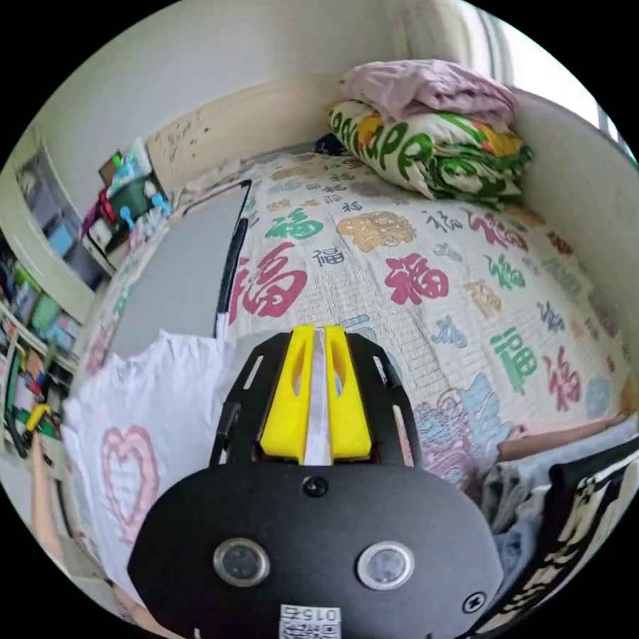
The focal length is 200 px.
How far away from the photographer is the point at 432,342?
23.6 centimetres

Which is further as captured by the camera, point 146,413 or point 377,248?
point 377,248

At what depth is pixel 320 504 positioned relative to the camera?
37mm

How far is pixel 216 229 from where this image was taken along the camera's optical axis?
1.694ft

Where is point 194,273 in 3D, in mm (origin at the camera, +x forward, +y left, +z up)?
(409, 286, 110)

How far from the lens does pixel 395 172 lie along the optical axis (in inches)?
18.13

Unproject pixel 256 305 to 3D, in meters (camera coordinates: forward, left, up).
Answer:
(0.320, 0.103, 0.023)

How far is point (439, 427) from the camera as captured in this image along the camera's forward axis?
0.579ft

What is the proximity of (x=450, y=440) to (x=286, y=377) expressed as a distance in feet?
0.667

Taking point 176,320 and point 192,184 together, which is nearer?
point 176,320

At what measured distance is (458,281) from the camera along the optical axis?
0.936ft

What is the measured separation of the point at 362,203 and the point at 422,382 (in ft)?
1.503

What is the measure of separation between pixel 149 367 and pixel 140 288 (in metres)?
0.345

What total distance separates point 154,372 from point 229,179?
1060 mm

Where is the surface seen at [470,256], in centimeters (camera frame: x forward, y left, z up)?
(31.7, -28.8, 12.6)

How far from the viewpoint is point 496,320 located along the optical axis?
0.234 m

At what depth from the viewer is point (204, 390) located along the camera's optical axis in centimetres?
23.9

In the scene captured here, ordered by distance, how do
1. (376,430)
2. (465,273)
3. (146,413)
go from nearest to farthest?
(376,430), (146,413), (465,273)

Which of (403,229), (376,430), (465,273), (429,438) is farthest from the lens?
(403,229)

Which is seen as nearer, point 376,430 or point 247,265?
point 376,430

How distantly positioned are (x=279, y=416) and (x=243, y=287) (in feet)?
1.065

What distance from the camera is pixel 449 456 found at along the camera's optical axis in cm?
15.6

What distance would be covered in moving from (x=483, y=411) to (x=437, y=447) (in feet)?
0.235
